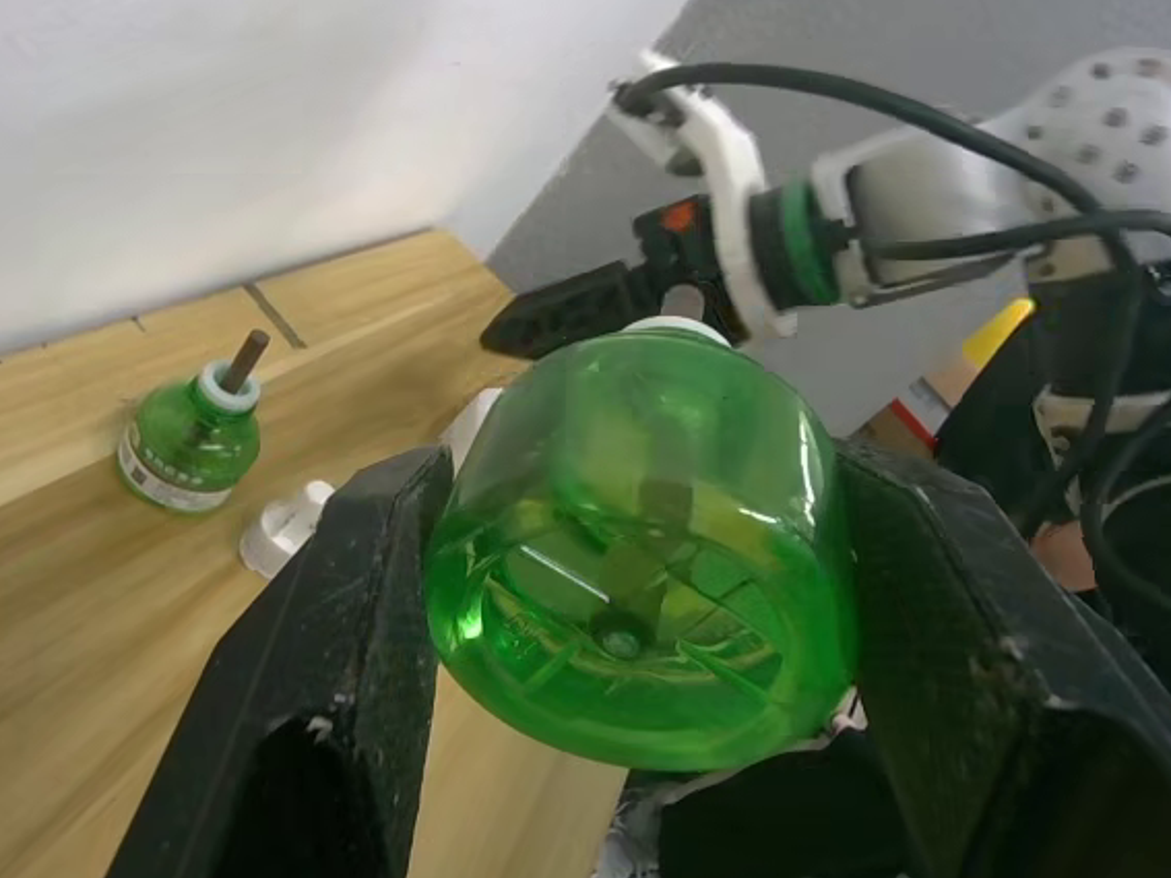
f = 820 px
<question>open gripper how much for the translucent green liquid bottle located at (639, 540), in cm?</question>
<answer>4.3 centimetres</answer>
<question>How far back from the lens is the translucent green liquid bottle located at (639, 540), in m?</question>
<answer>0.078 metres</answer>
